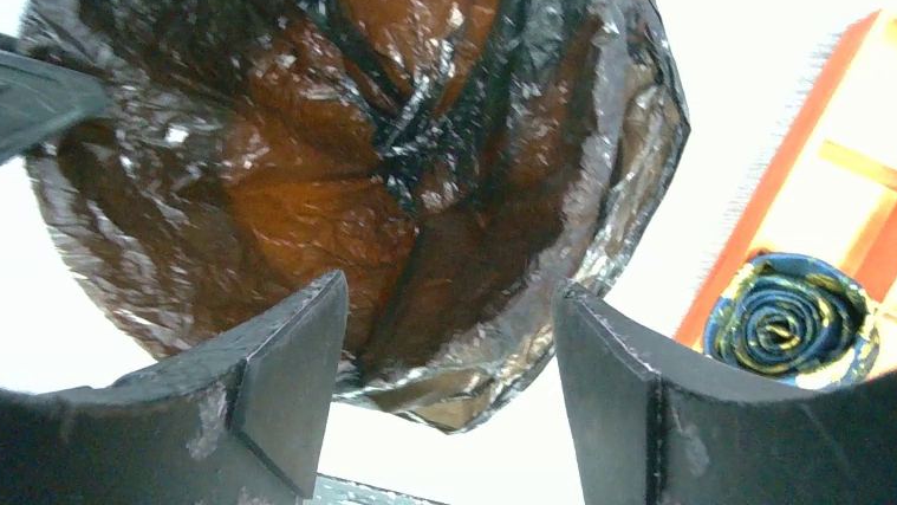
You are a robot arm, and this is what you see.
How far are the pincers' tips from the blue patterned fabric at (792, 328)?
0.293 meters

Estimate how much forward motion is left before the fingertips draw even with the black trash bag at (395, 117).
0.211 meters

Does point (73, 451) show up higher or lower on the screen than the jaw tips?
lower

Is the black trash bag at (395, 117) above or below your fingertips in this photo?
above

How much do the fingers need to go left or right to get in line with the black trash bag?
left 0.040 meters

